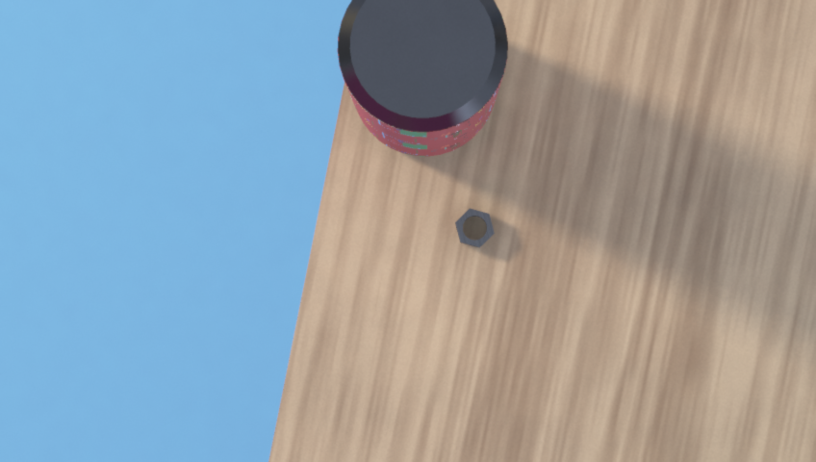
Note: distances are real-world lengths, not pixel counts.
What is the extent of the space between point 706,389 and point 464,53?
19.5cm

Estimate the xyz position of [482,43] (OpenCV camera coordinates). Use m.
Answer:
(0.023, -0.058, 0.702)

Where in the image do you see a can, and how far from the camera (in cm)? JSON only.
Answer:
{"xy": [422, 69], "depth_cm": 70.2}

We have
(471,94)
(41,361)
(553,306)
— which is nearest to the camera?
(471,94)

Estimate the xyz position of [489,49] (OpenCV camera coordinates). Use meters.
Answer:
(0.025, -0.056, 0.702)

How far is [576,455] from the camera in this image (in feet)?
2.729

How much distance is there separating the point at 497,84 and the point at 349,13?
5.1cm

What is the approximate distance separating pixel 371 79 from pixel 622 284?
17.2 cm

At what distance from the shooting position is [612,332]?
0.833m

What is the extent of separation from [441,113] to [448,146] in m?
0.098

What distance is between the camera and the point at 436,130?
70.5cm

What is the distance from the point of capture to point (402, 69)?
702 millimetres

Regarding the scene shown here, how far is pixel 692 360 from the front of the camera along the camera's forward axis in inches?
32.77

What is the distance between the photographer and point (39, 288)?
1548 mm

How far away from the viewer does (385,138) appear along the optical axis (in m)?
0.785

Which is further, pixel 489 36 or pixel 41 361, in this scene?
pixel 41 361

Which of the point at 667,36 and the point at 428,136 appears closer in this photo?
the point at 428,136

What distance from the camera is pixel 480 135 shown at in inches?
32.89
